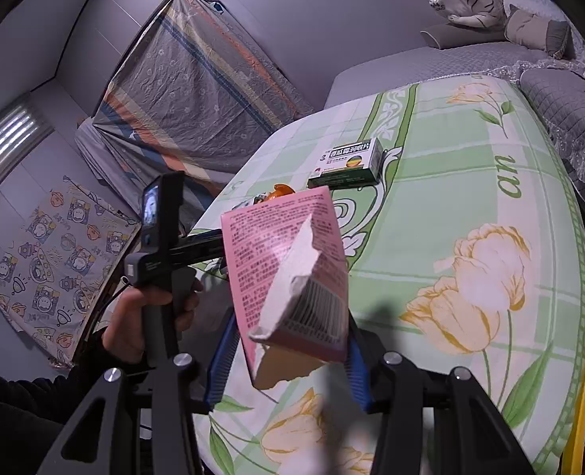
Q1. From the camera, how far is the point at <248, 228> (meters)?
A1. 0.125 meters

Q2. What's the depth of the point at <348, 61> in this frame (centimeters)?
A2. 145.5 centimeters

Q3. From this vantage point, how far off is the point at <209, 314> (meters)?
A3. 0.304 meters

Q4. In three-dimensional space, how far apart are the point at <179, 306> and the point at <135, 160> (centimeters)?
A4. 221.6 centimeters

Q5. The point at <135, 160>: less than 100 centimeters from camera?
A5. no

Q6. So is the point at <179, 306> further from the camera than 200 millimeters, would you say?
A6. yes

